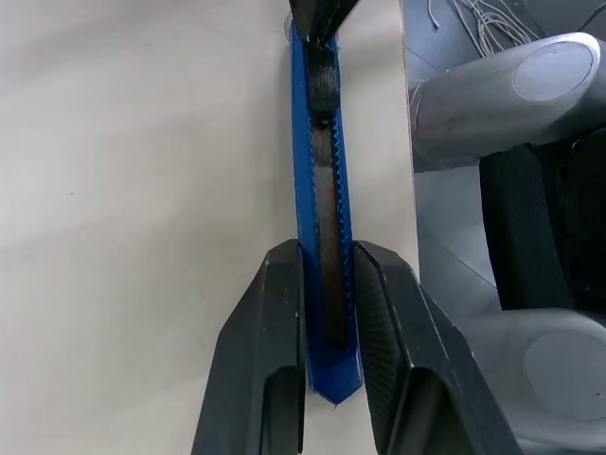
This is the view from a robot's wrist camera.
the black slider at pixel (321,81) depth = 105 millimetres
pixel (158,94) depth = 118 millimetres
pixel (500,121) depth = 337 millimetres
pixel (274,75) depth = 124 millimetres
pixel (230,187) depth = 113 millimetres
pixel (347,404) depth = 102 millimetres
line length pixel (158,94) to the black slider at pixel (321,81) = 52 millimetres
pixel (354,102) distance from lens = 130 millimetres
